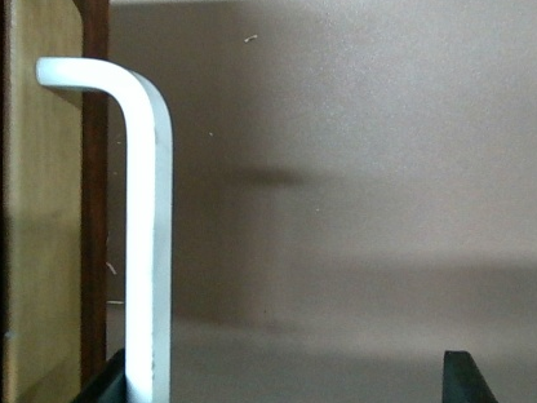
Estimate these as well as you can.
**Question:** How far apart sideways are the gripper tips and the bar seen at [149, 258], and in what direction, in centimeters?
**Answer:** left 3.4

